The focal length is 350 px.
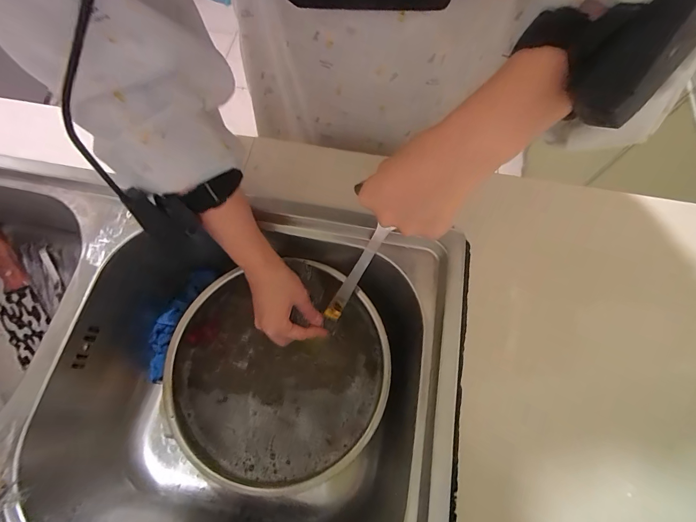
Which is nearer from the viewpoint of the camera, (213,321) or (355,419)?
(355,419)

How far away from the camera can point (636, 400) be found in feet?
1.27

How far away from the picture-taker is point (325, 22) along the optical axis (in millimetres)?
325

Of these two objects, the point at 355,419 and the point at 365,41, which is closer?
the point at 365,41

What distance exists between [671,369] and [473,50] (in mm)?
401

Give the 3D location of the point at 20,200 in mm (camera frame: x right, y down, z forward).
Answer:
(-516, -95, 545)

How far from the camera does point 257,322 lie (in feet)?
1.32

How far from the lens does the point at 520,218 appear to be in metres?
0.63

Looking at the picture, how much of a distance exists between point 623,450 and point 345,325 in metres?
0.33

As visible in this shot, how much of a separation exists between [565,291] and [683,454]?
0.24 metres

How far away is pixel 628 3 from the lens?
0.19 metres

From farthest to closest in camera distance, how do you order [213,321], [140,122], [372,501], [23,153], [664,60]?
[23,153] > [213,321] > [372,501] > [140,122] > [664,60]

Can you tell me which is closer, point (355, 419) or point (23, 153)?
point (355, 419)

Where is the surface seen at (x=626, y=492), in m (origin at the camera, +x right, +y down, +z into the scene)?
(0.288, 0.239, 0.358)

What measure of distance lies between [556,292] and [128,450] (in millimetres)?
640

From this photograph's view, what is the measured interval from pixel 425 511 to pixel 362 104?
0.42m

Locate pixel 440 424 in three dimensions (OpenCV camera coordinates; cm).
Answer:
(8.6, 15.2, 32.2)

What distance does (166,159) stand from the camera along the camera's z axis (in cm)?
27.5

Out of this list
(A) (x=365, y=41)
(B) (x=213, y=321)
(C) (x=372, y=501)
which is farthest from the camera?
(B) (x=213, y=321)

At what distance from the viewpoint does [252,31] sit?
402 millimetres

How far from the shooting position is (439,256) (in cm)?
38.9

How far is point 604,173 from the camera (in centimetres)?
78.0

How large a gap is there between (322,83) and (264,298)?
9.95 inches
